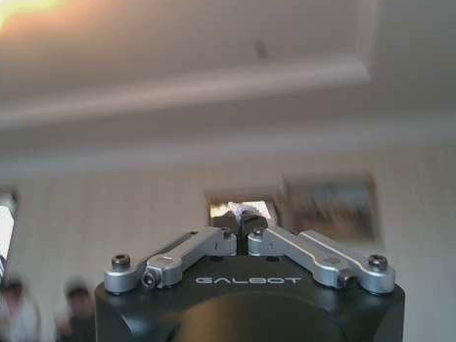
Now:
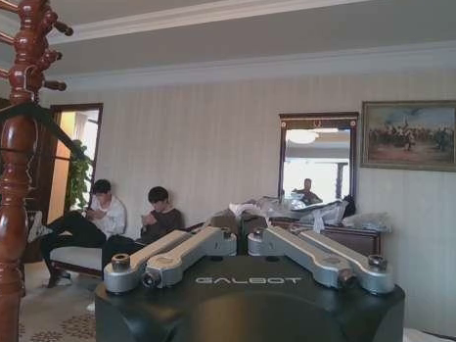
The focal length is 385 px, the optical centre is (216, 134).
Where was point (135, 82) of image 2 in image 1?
[56, 166]
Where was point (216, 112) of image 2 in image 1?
[142, 194]
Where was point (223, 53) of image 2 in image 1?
[148, 135]
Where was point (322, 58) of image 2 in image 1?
[244, 139]
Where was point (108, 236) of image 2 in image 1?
out of view
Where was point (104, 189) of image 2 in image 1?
[14, 288]
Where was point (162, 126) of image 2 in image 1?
[84, 212]
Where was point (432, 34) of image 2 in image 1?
[340, 116]
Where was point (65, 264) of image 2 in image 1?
out of view
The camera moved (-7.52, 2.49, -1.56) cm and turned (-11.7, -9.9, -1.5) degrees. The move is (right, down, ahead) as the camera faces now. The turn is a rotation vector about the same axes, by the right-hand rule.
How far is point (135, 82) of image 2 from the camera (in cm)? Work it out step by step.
In image 1: (56, 166)
Lens distortion: small
With the camera's turn undone = (56, 166) rotated by (11.7, 9.9, 1.5) degrees = (129, 84)
Shift in x = 129 − 135 = -6 px, too small to triangulate
Estimated depth ≈ 479.0 cm
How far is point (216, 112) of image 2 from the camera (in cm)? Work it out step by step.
In image 1: (142, 194)
Lens distortion: small
With the camera's turn undone = (142, 194) rotated by (11.7, 9.9, 1.5) degrees = (210, 113)
Shift in x = 210 − 216 = -6 px, too small to triangulate
Estimated depth ≈ 421.6 cm
